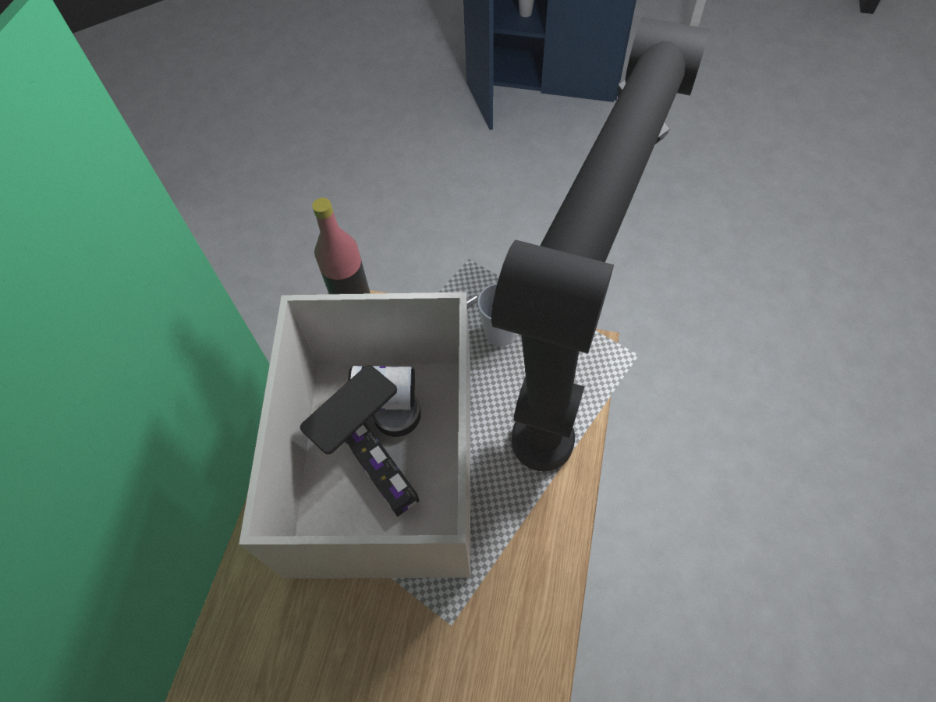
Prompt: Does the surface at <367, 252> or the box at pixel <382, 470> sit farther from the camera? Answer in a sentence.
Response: Of the pair the surface at <367, 252> and the box at pixel <382, 470>, the one farther out is the surface at <367, 252>.

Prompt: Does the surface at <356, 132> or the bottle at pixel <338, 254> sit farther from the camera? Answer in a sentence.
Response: Of the pair the surface at <356, 132> and the bottle at pixel <338, 254>, the one farther out is the surface at <356, 132>.

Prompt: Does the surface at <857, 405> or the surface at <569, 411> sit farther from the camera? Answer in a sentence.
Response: Of the pair the surface at <857, 405> and the surface at <569, 411>, the one farther out is the surface at <857, 405>.

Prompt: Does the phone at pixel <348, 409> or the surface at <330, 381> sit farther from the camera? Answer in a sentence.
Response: Of the pair the phone at pixel <348, 409> and the surface at <330, 381>, the one farther out is the surface at <330, 381>.

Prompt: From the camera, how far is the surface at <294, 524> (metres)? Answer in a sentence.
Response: The z-distance from the camera to the surface at <294, 524> is 1.098 m.

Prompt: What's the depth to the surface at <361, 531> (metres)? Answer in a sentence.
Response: The surface at <361, 531> lies at roughly 1.102 m from the camera.

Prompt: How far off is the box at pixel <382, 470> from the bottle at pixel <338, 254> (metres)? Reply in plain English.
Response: Straight-line distance, the bottle at pixel <338, 254> to the box at pixel <382, 470>: 0.373 m.

